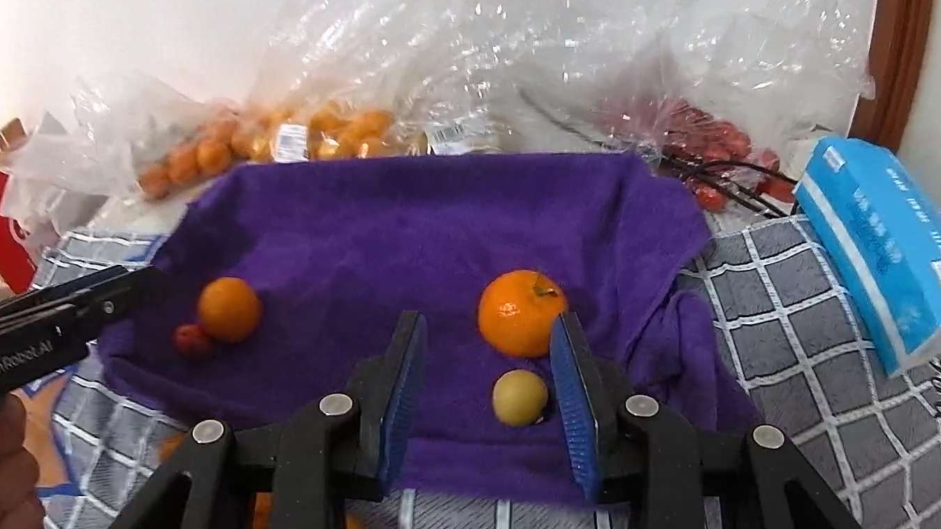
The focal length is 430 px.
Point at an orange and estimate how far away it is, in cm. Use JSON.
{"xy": [521, 305], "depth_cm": 19.5}
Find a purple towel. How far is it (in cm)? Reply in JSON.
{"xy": [342, 245], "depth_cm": 29.0}
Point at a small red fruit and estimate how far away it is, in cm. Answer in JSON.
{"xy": [191, 339], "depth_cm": 20.9}
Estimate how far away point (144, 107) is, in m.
0.305
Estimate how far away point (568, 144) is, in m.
0.315
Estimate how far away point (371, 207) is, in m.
0.314
